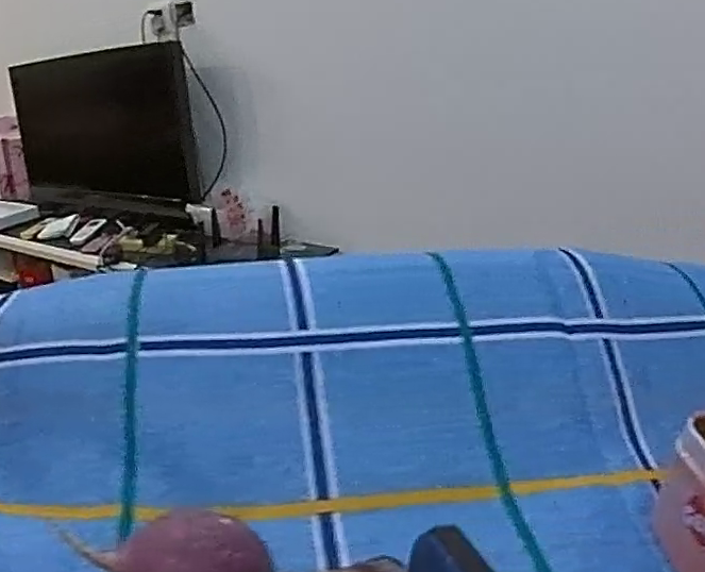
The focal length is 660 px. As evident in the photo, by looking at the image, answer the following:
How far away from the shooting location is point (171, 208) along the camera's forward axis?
5.463ft

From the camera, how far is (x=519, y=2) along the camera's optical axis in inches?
48.81

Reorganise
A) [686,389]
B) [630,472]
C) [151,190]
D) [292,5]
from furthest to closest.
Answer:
[151,190] > [292,5] > [686,389] > [630,472]

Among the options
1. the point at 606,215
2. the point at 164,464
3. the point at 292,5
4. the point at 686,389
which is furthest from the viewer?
the point at 292,5

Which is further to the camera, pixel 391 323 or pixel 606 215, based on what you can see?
pixel 606 215

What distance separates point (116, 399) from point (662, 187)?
1.23m

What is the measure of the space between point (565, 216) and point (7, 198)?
75.48 inches

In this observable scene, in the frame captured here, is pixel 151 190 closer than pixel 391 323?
No

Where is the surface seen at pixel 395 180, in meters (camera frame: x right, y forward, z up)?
(0.107, 1.520, 0.245)

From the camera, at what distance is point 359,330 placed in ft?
1.00

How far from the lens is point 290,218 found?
1.70m

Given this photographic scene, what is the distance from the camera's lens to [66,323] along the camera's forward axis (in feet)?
0.95

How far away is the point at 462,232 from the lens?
1475 mm

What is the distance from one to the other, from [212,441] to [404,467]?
0.08 metres

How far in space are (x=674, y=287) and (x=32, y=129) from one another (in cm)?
206.3

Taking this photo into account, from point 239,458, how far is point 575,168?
1203 mm

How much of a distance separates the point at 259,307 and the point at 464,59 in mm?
1190

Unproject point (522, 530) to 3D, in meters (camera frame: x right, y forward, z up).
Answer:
(0.072, 0.240, -0.092)

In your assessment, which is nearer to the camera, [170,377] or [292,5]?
[170,377]

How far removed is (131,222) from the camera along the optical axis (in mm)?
1734

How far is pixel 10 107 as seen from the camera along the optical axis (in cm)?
219.9

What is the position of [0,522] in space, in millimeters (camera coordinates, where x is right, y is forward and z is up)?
(-135, 217, -95)

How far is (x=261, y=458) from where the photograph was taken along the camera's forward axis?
10.22 inches
